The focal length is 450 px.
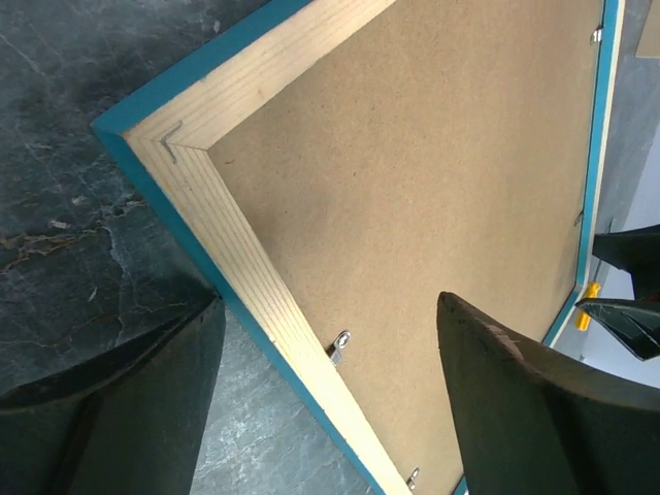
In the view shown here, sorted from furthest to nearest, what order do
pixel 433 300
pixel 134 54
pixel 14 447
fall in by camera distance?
pixel 433 300
pixel 134 54
pixel 14 447

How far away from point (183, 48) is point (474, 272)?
9.17 inches

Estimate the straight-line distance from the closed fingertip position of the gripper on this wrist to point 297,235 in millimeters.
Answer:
29

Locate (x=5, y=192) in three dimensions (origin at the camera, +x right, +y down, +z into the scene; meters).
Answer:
(-0.073, -0.012, 0.099)

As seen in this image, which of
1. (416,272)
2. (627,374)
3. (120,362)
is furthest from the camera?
(627,374)

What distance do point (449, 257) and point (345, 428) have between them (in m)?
0.111

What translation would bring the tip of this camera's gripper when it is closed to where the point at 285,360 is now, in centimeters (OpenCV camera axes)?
(-1.6, 2.4, 2.3)

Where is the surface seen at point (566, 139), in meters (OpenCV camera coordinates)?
(0.186, -0.085, 0.348)

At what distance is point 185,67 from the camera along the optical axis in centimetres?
11.6

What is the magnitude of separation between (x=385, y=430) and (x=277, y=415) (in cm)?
9.7

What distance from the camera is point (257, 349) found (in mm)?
173

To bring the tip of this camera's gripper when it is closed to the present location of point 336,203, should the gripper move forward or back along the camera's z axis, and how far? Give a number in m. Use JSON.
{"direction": "forward", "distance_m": 0.023}

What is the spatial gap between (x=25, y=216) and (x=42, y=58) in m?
0.036

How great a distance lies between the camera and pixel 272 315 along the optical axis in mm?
158

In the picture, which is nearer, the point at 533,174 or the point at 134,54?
the point at 134,54

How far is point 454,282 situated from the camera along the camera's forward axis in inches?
10.81

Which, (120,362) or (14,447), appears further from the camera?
(120,362)

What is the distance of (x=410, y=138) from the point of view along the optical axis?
0.193 metres

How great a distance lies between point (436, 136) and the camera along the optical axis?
20.8cm

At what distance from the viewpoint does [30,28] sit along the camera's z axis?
0.094 metres

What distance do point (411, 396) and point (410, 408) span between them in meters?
0.010

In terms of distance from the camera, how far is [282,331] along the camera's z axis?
16.5 cm

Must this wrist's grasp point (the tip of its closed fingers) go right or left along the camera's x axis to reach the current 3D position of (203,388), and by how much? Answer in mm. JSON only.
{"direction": "left", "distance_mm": 35}

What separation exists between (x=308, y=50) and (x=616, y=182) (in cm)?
55.3

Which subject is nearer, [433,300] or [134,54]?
[134,54]

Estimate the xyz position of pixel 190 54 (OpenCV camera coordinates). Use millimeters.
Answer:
(-37, -52, 119)

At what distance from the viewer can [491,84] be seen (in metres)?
0.231
